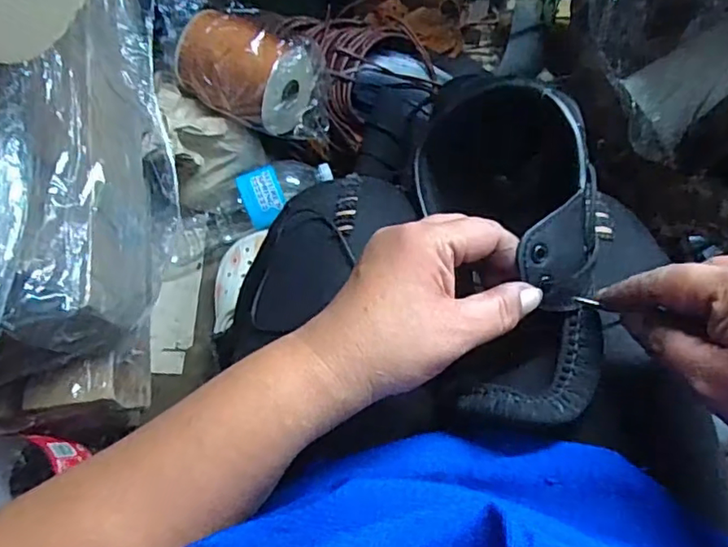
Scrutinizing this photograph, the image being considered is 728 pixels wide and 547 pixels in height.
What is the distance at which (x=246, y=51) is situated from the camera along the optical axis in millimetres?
694

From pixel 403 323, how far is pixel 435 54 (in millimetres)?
679

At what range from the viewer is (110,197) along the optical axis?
539 millimetres

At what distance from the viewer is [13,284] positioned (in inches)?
14.64

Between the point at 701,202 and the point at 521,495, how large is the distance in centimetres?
36.0

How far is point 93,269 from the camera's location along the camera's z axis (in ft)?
1.625

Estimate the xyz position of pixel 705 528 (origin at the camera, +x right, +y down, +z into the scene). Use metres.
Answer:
(0.169, 0.126, 0.279)

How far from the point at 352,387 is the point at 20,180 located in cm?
27.9

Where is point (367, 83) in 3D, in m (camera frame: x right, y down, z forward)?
(0.004, -0.254, 0.790)

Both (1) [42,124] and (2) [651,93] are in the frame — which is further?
(2) [651,93]

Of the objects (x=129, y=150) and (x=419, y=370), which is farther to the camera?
(x=129, y=150)

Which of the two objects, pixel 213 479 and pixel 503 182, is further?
pixel 503 182

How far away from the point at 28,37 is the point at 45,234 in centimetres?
13.2

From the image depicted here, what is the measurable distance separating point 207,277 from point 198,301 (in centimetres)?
3.5

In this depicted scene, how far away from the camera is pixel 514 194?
41.2 cm

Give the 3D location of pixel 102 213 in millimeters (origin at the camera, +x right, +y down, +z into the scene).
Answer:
(-233, -53, 523)

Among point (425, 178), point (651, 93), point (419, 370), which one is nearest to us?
point (419, 370)

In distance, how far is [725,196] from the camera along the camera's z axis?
50.1 cm

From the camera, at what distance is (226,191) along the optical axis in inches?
31.00

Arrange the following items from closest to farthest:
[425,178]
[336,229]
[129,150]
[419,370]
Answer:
[419,370], [336,229], [425,178], [129,150]

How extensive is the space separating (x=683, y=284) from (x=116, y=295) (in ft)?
1.468

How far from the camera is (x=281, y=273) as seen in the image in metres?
0.368

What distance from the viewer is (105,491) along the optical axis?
23.0 centimetres
